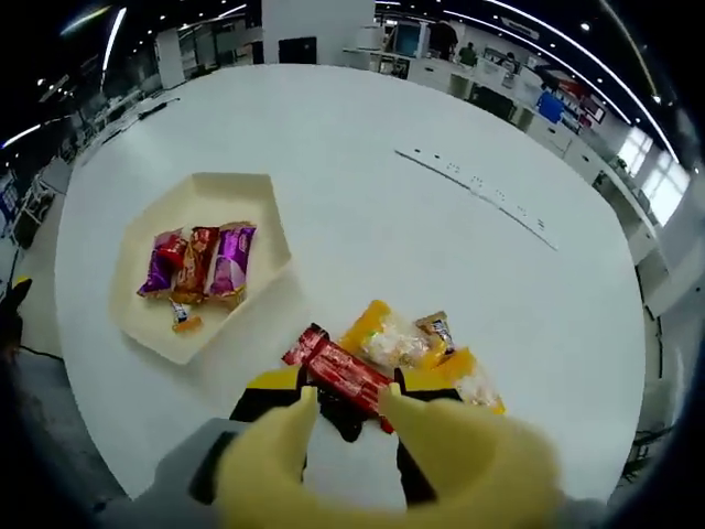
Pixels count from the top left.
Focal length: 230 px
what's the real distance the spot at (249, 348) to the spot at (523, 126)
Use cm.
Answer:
It comes to 255.5 centimetres.
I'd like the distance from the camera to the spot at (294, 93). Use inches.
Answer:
Approximately 18.3 inches.
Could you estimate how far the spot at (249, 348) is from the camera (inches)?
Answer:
About 6.2 inches from the camera.
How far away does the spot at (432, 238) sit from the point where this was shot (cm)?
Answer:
Looks like 22.9 centimetres.
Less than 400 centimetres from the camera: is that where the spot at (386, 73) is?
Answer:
yes
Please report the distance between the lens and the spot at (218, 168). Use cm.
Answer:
The depth is 27.4 centimetres.
